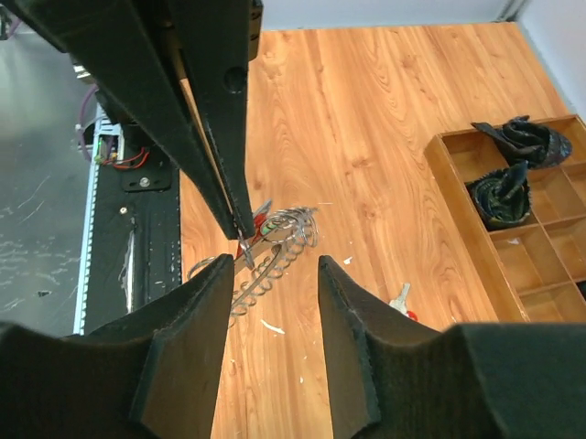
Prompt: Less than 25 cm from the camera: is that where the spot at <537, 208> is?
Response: no

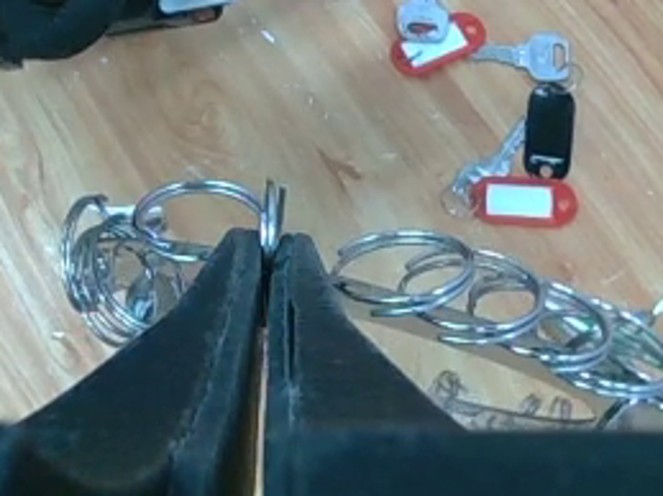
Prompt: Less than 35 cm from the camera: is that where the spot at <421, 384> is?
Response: no

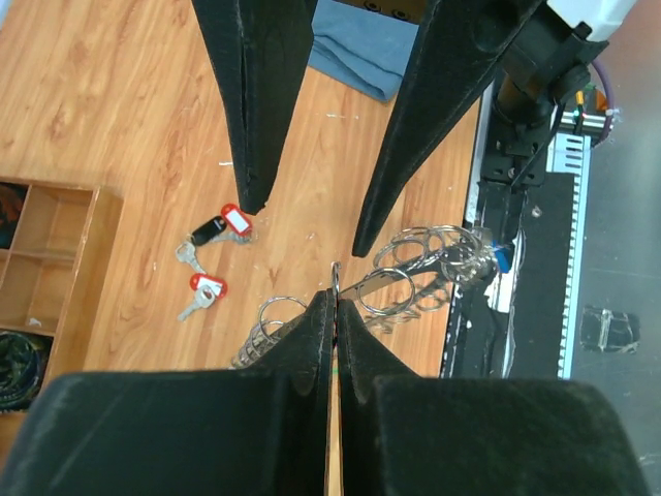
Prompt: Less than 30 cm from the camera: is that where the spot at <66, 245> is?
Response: no

